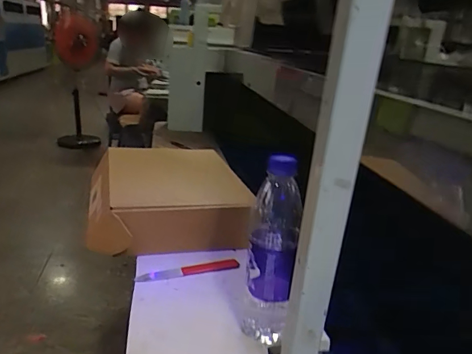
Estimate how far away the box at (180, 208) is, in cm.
83.7
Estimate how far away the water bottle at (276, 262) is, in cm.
49.5
